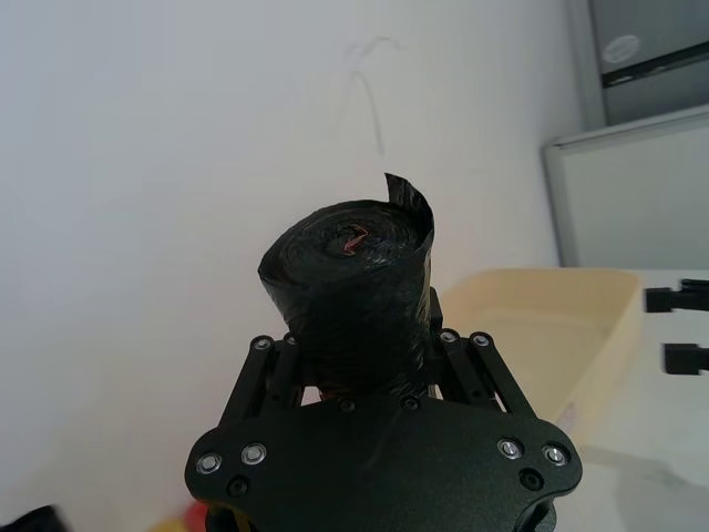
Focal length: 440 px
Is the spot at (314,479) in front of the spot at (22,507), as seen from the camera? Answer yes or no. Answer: Yes.
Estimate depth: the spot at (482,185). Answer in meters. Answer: About 0.732 m.
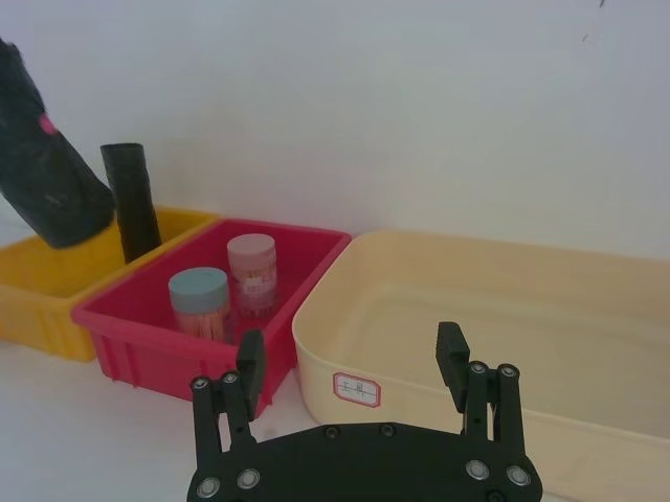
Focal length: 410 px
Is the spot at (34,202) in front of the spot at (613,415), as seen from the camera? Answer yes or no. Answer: Yes.
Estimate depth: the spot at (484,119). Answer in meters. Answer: About 0.394 m.
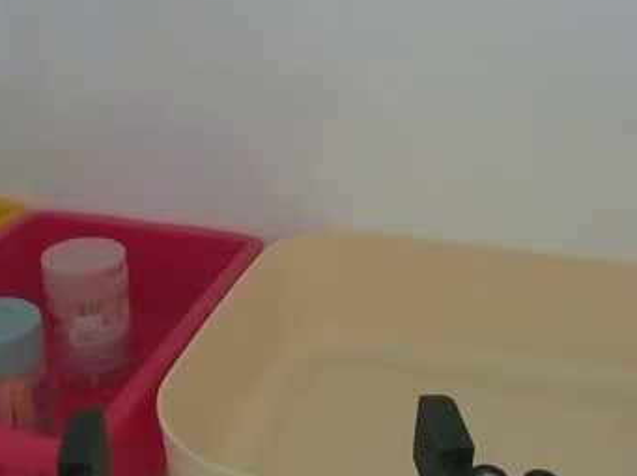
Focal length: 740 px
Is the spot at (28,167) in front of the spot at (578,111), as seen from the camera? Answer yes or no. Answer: No.
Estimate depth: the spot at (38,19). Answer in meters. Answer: About 0.473 m.
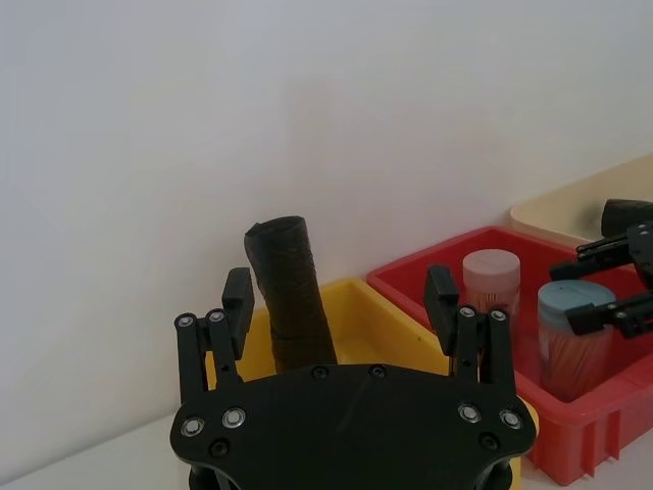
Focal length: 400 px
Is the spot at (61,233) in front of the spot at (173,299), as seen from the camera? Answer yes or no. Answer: Yes.
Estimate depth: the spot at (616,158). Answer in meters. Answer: About 0.585 m.
